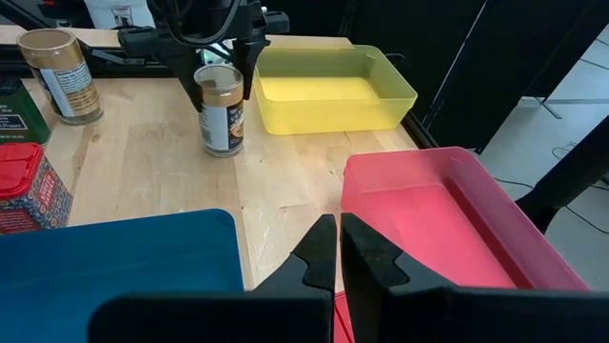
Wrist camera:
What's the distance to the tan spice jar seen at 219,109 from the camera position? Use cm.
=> 37.9
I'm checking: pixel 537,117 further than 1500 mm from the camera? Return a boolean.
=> True
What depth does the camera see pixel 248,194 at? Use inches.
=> 15.6
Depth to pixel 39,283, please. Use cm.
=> 28.7
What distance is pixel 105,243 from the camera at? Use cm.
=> 28.1
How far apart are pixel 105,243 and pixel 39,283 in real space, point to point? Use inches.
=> 3.0
